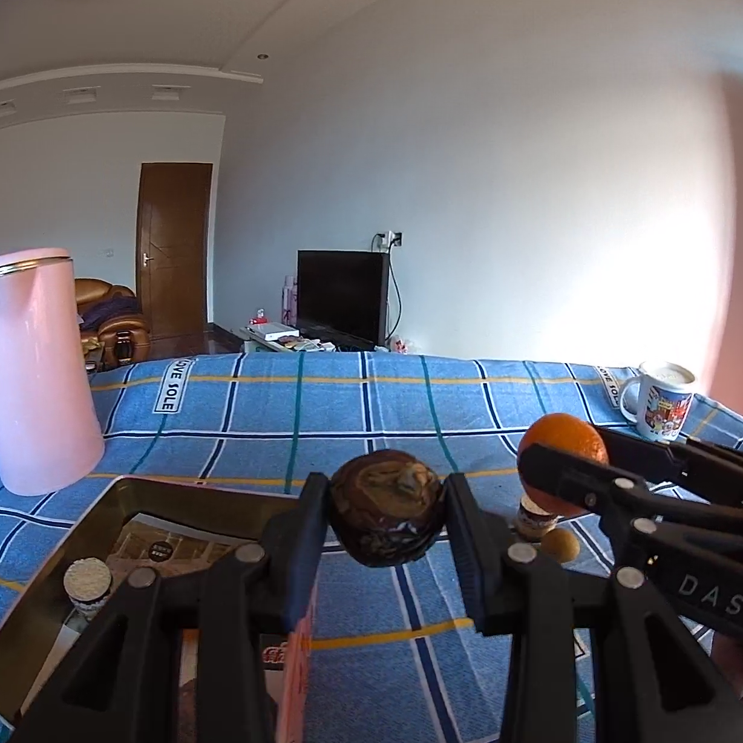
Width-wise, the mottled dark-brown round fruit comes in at 3.5 cm.
